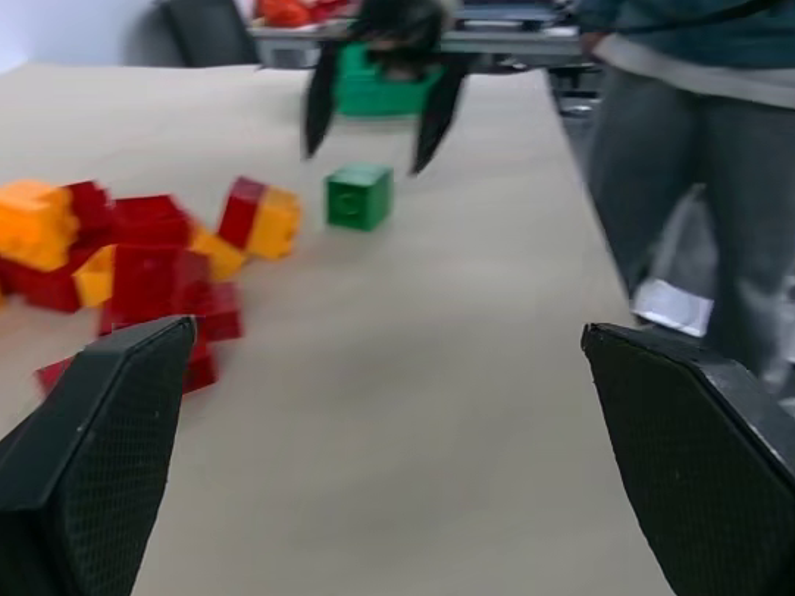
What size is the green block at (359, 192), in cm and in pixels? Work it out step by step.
Physical size ≈ 3.9 cm
Endpoints: (359, 165), (359, 229)
Size in the image = 229 - 165 = 64 px
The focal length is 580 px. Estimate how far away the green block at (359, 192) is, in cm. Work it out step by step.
Distance from the camera = focal length × physical size / size in the image = 580 × 3.9 / 64 = 35.3 cm
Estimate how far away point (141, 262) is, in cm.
24.1
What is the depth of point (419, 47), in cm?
35.0
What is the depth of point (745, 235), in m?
0.884
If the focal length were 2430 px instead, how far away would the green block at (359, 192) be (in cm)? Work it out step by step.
Distance from the camera = focal length × physical size / size in the image = 2430 × 3.9 / 64 = 148.1 cm
